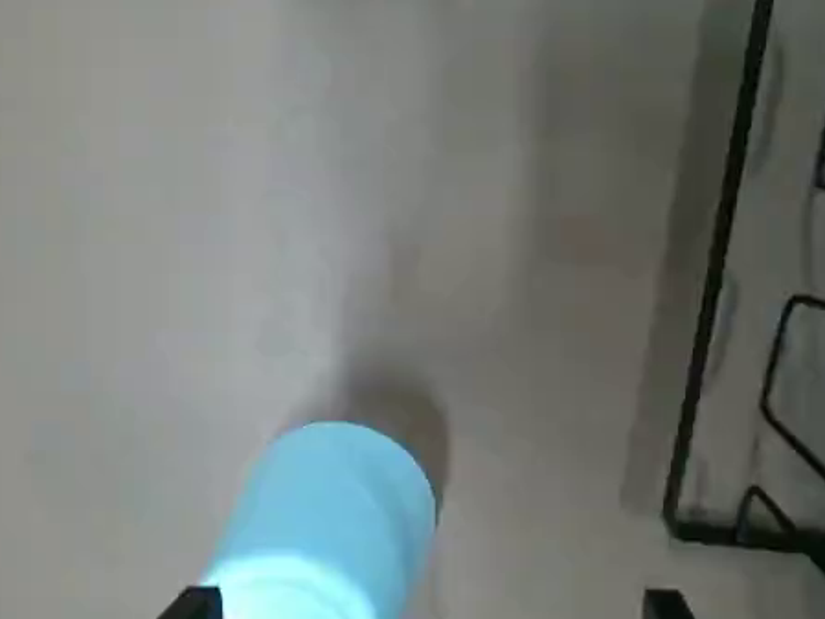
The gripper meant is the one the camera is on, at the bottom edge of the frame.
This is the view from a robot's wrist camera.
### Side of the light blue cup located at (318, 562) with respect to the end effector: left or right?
That's left.

